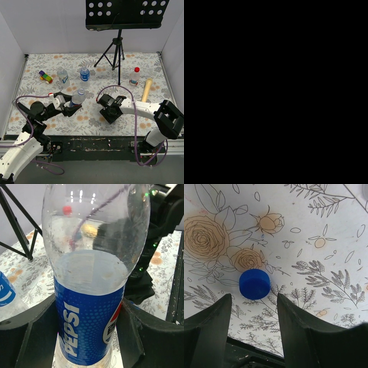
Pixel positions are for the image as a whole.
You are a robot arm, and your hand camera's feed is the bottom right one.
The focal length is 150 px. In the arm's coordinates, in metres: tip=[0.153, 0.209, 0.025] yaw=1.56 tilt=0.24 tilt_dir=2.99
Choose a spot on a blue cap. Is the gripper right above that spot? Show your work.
Blue cap: pixel (255, 284)
Spot straight below the gripper: (254, 297)
Error right in the image: about 0.000 m
Error up in the image: about 0.017 m
Image right, in the arm's axes = (cos(yaw), sin(yaw)) = (cos(1.56), sin(1.56)) = (0.011, 1.000)
Image up, in the arm's axes = (-sin(yaw), cos(yaw)) = (-1.000, 0.011)
Move = error right * image right + error up * image up = 0.000 * (0.011, 1.000) + 0.017 * (-1.000, 0.011) = (-0.017, 0.000) m
Target = tip + move = (0.153, 0.209) + (-0.017, 0.000) = (0.136, 0.209) m
Length of the move = sqrt((-0.017)^2 + 0.000^2) = 0.017 m
Lined up (within 0.02 m)? 0.017 < 0.02, so yes
